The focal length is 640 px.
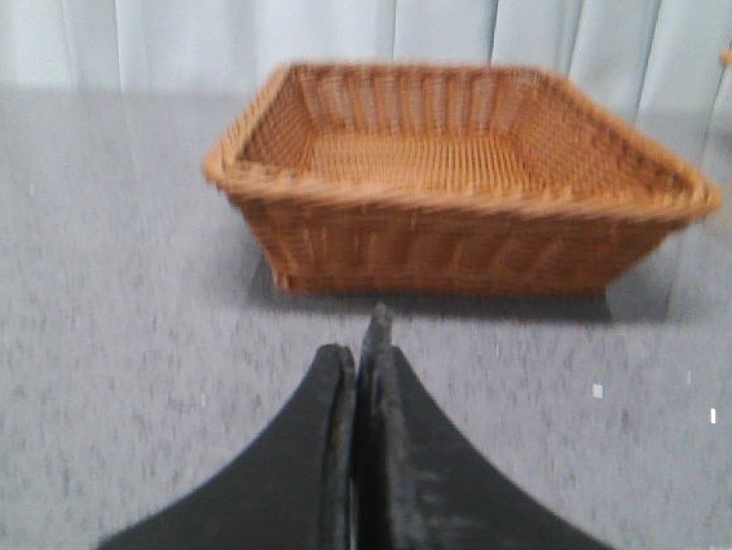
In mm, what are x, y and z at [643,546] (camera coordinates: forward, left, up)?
(199, -84, -82)

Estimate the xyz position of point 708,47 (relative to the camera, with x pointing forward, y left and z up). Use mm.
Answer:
(721, -388, 258)

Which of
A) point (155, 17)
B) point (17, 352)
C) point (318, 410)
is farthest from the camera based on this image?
point (155, 17)

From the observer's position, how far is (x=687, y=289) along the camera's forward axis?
1.161 feet

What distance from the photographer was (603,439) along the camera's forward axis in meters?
0.24

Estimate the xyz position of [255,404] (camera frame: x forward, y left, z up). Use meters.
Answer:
(0.251, 0.043, -0.050)

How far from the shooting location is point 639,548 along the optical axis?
199 mm

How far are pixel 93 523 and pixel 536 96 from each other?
18.58 inches

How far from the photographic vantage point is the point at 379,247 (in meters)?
0.30

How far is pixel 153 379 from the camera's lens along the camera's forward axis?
0.26 meters

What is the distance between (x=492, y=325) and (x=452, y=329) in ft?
0.07

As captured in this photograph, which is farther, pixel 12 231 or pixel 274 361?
pixel 12 231

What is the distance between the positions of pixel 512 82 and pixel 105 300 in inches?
15.99

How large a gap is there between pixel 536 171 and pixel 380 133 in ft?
0.52

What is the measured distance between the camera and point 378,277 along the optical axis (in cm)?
32.1

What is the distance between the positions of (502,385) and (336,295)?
0.333 feet

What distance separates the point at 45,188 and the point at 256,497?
0.46m

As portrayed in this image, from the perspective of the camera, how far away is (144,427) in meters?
0.24

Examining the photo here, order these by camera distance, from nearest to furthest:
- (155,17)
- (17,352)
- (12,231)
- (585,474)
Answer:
(585,474)
(17,352)
(12,231)
(155,17)

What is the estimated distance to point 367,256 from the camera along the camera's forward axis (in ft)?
1.01

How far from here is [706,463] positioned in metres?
0.23

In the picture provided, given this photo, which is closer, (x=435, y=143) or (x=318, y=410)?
(x=318, y=410)

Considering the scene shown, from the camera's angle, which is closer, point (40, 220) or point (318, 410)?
point (318, 410)
